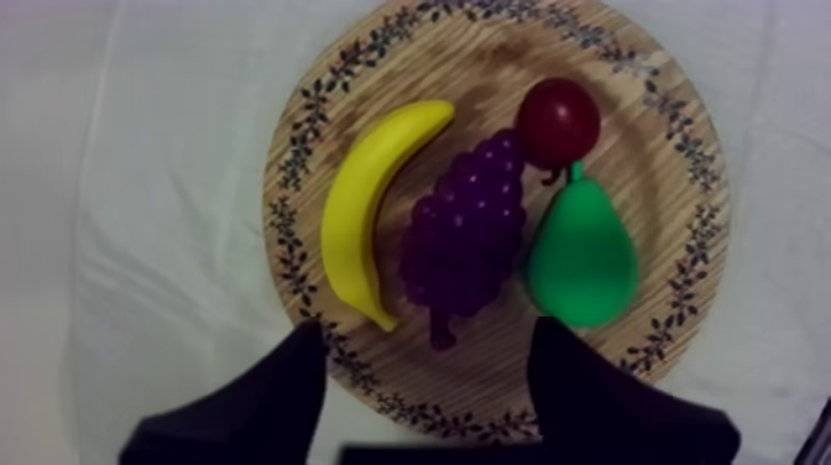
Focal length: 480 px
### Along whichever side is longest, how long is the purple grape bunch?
Roughly 14.0 cm.

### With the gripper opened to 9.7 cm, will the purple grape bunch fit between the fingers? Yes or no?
Yes

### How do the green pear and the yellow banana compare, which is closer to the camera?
Should be the green pear.

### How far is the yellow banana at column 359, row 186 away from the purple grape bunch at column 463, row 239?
~7.5 cm

